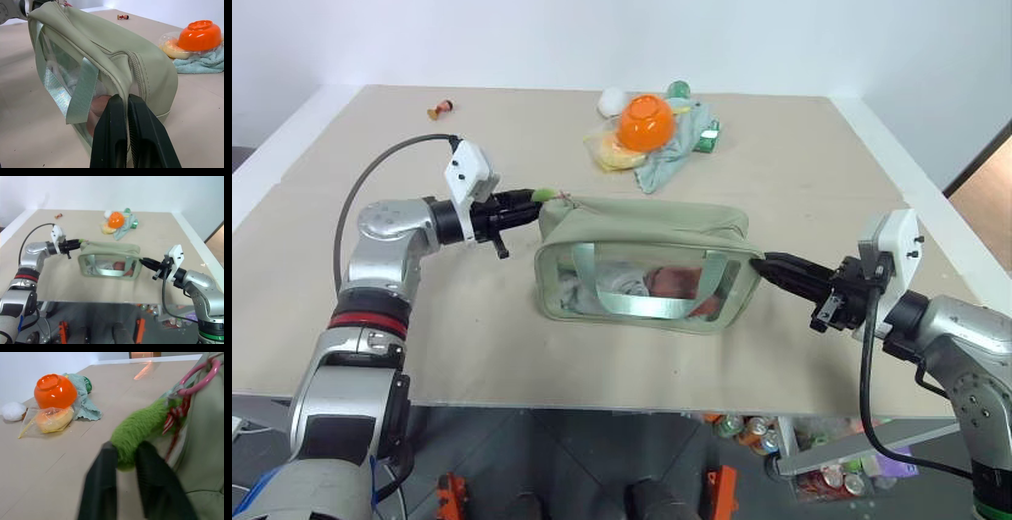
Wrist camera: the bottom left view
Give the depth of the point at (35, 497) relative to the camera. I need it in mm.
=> 207 millimetres
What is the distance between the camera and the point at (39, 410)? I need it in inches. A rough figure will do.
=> 13 inches
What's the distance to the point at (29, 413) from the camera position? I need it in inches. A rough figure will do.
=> 14 inches
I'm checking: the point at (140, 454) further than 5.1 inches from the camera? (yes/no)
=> no
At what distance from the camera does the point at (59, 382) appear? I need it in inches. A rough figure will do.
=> 13 inches
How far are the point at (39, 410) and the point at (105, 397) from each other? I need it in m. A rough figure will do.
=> 0.19 metres
